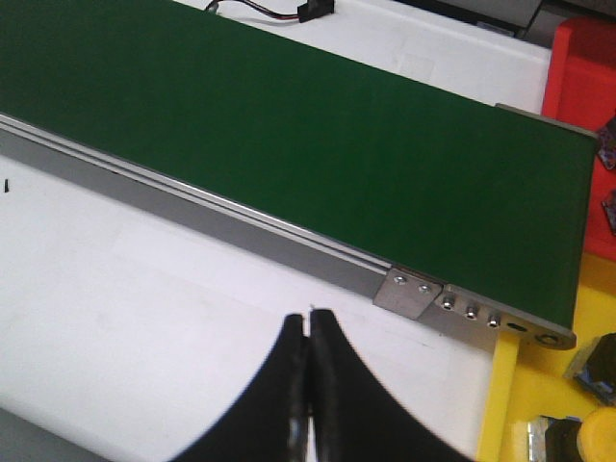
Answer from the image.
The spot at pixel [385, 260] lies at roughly 11.5 inches from the camera.
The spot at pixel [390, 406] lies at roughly 2.9 inches from the camera.
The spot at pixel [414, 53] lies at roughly 18.6 inches from the camera.
